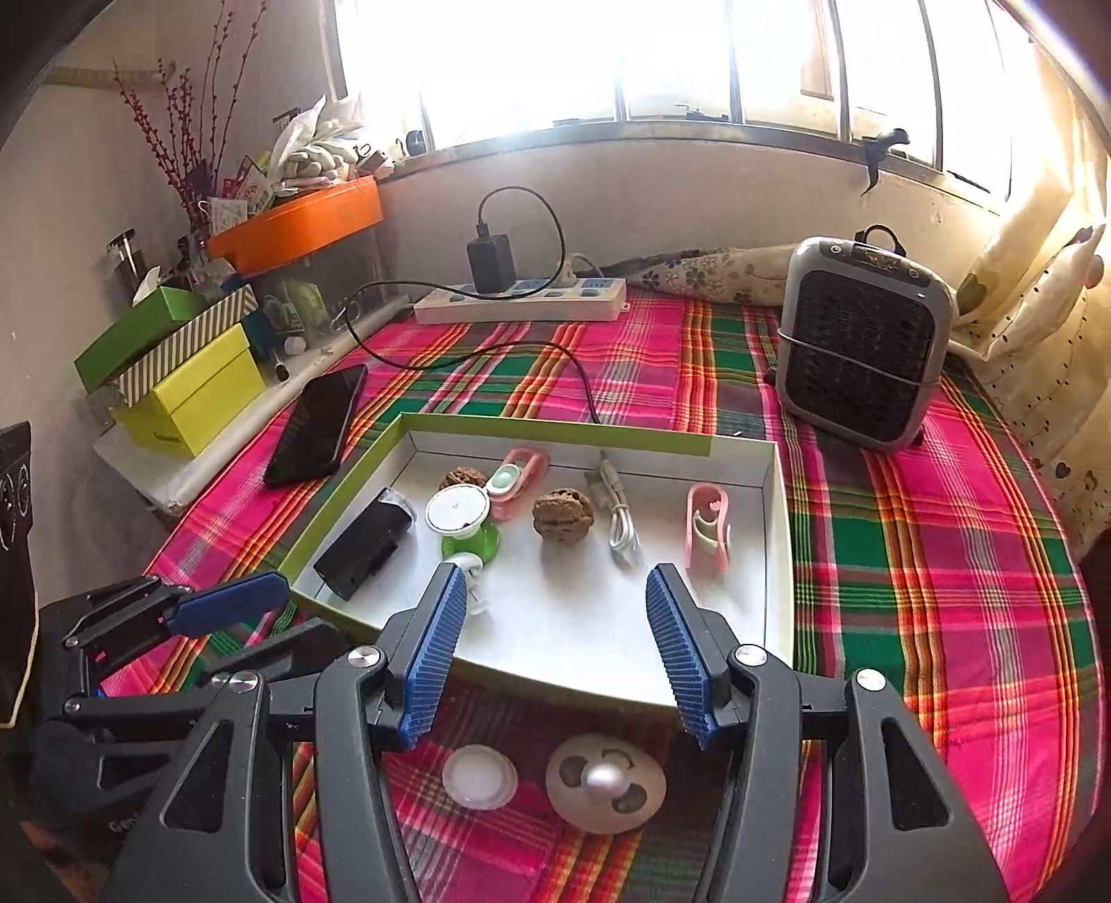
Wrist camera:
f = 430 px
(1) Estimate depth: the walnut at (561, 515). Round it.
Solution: 21 centimetres.
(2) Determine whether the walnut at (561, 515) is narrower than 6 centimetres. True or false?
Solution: True.
